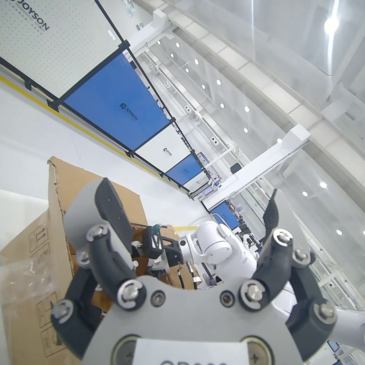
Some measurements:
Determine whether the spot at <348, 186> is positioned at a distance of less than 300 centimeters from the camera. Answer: No
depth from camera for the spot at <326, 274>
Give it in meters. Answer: 7.707 meters
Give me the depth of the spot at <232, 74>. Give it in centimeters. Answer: 788.7 centimeters
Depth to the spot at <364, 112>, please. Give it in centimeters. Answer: 444.7 centimeters
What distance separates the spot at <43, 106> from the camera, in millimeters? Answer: 1754 millimeters
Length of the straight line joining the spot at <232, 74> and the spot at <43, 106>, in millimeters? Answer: 8590 millimeters
